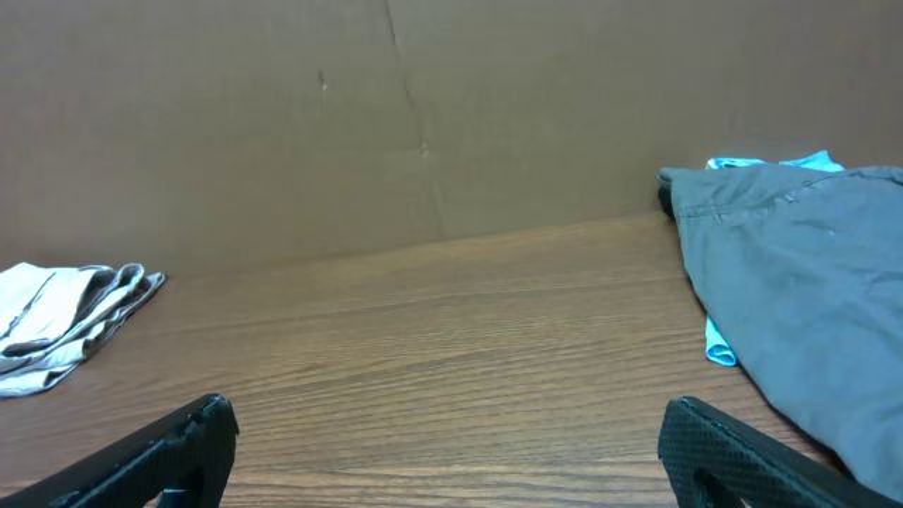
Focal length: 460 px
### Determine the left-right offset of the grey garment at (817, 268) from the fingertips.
0.28 m to the right or so.

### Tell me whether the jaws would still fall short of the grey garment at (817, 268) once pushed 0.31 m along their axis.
Nope

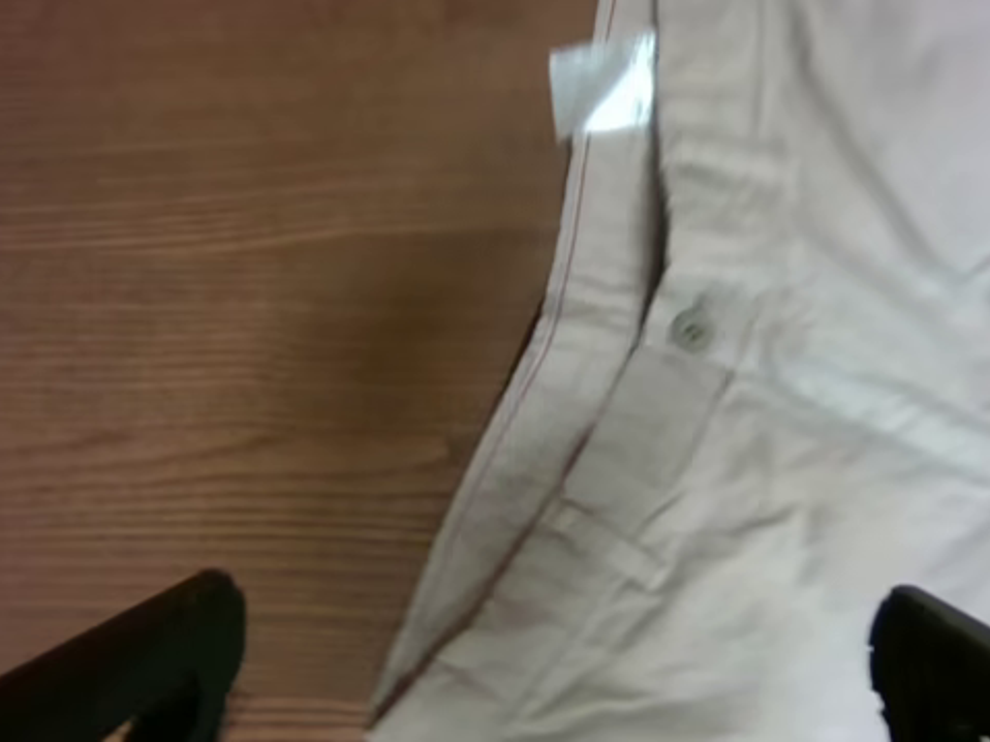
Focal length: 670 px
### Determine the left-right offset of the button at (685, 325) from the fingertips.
0.05 m to the right or so.

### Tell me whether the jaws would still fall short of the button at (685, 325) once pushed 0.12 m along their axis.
Yep

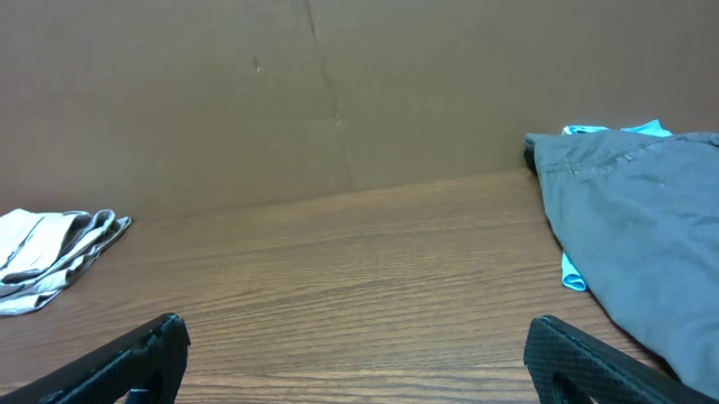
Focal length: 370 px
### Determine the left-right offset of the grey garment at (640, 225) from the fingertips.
0.27 m to the right or so.

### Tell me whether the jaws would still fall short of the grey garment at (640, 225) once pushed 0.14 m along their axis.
Yep

